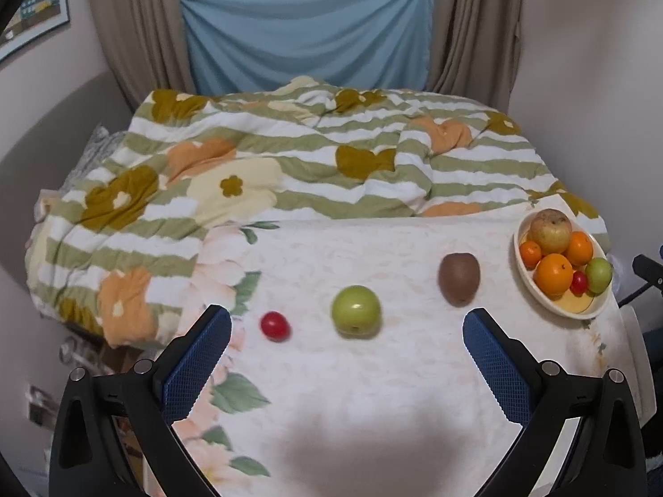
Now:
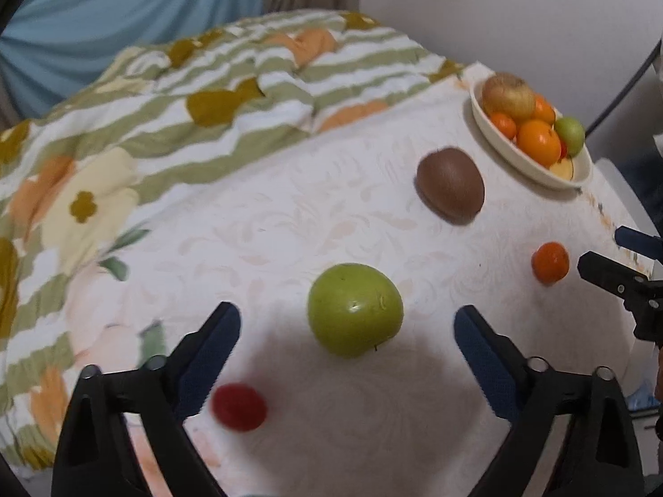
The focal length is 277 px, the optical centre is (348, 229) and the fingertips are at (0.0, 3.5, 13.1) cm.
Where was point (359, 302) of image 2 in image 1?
[357, 305]
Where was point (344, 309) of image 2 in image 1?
[348, 305]
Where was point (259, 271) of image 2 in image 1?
[326, 275]
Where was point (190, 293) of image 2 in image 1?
[285, 268]
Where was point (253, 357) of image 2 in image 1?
[297, 311]
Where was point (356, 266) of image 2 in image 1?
[367, 290]
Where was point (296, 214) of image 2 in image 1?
[360, 257]
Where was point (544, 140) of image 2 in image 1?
[556, 271]
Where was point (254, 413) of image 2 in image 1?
[278, 334]
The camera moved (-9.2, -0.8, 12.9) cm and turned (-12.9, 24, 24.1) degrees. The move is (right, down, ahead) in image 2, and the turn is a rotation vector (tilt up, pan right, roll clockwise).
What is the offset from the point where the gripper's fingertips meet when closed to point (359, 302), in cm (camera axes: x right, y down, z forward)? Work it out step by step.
Match in image 1: (357, 305)
Lens distortion: small
Corrected for the turn = (357, 305) rotated by (12.9, -24, -24.1) degrees = (259, 259)
Parallax in x = 259 - 359 = -100 px
Pixels from centre = 259 - 348 = -89 px
Depth = (focal length · move right - pixels from centre · move ahead) / parallax = (277 · (-9.2) - (-89) · 12.9) / (-100) = (-2548.4 - (-1148.1)) / (-100) = -1400.3 / (-100) = 14.0 cm
Right of the camera = (x - centre x) · depth / focal length = (359 - 348) · 14.0 / 277 = 0.6 cm
Down from the camera = (y - centre y) · depth / focal length = (302 - 229) · 14.0 / 277 = 3.7 cm
From the fingertips = (right, down, depth) - fingertips = (0.6, 3.7, 14.0) - (0.0, 3.5, 13.1) = (0.6, 0.2, 0.9) cm
Would the fingertips close on that exact spot? maybe
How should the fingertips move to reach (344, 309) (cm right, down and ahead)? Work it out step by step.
Match in image 1: (348, 305)
Lens distortion: small
Corrected for the turn = (348, 305) rotated by (12.9, -24, -24.1) degrees = (251, 263)
Parallax in x = 251 - 344 = -93 px
Pixels from centre = 251 - 348 = -97 px
Depth = (focal length · move right - pixels from centre · move ahead) / parallax = (277 · (-9.2) - (-97) · 12.9) / (-93) = (-2548.4 - (-1251.3)) / (-93) = -1297.1 / (-93) = 13.9 cm
Right of the camera ≈ -0.2 cm
Down from the camera ≈ 4.2 cm
From the fingertips = (right, down, depth) - fingertips = (-0.2, 4.2, 13.9) - (0.0, 3.5, 13.1) = (-0.2, 0.7, 0.8) cm
Would the fingertips close on that exact spot? maybe
